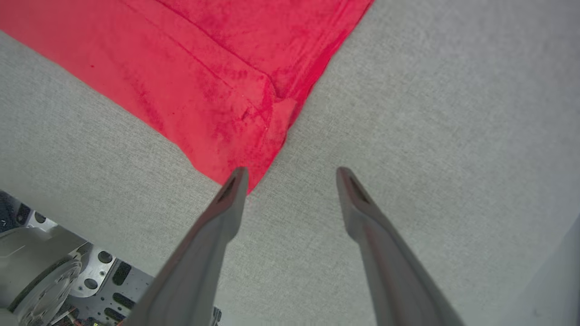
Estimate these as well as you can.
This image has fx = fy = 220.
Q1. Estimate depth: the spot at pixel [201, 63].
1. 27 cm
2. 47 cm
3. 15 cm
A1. 3

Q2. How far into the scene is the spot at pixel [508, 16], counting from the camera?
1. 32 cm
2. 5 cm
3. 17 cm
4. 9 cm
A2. 3

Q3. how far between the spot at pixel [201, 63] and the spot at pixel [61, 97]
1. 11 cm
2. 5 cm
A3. 1

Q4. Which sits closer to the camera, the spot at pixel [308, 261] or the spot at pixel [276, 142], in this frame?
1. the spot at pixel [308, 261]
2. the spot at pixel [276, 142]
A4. 2

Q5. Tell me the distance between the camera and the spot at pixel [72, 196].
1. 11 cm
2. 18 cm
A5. 2

